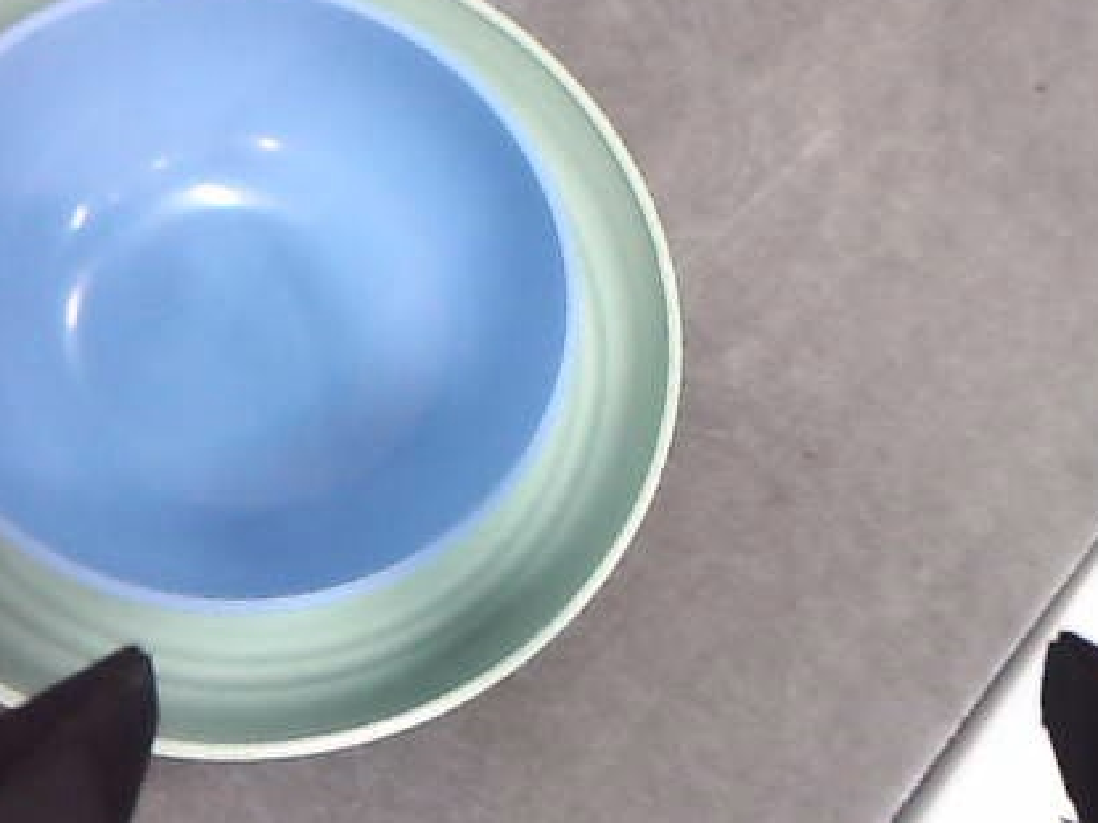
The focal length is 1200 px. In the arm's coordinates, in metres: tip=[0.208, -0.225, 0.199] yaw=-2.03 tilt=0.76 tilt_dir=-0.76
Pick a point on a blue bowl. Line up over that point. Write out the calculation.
Blue bowl: at (218, 258)
Going straight down, the gripper lands at: (406, 769)
Error right in the image ~ -0.054 m
Error up in the image ~ 0.119 m
Image right, in the arm's axes = (cos(yaw), sin(yaw)) = (cos(-2.03), sin(-2.03)) = (-0.443, -0.896)
Image up, in the arm's axes = (-sin(yaw), cos(yaw)) = (0.896, -0.443)
Move = error right * image right + error up * image up = -0.054 * (-0.443, -0.896) + 0.119 * (0.896, -0.443) = (0.131, -0.004) m
Goal = tip + move = (0.208, -0.225) + (0.131, -0.004) = (0.339, -0.229) m
Distance to move = sqrt(0.131**2 + (-0.004)**2) = 0.131 m
Already lined up (within 0.02 m)? 0.131 >= 0.02, so no
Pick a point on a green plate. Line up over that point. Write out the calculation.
Green plate: at (257, 681)
Going straight down, the gripper lands at: (406, 769)
Error right in the image ~ -0.036 m
Error up in the image ~ 0.018 m
Image right, in the arm's axes = (cos(yaw), sin(yaw)) = (cos(-2.03), sin(-2.03)) = (-0.443, -0.896)
Image up, in the arm's axes = (-sin(yaw), cos(yaw)) = (0.896, -0.443)
Move = error right * image right + error up * image up = -0.036 * (-0.443, -0.896) + 0.018 * (0.896, -0.443) = (0.032, 0.024) m
Goal = tip + move = (0.208, -0.225) + (0.032, 0.024) = (0.240, -0.201) m
Distance to move = sqrt(0.032**2 + 0.024**2) = 0.040 m
Already lined up (within 0.02 m)? 0.040 >= 0.02, so no
